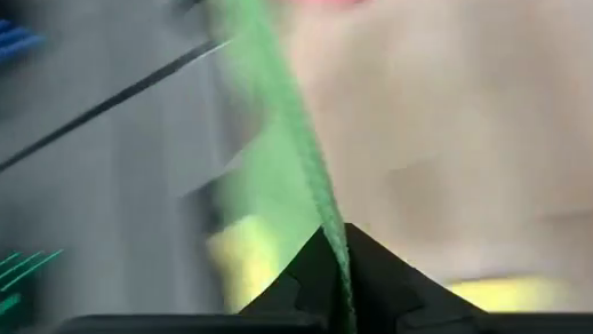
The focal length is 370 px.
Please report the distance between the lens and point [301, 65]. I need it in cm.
51.2cm.
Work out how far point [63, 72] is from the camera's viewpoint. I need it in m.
2.578m.
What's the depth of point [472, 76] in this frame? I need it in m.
0.396m.
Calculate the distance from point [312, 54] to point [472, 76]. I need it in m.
0.207m.
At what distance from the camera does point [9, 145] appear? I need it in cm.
287.1cm.
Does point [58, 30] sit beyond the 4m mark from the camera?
No.
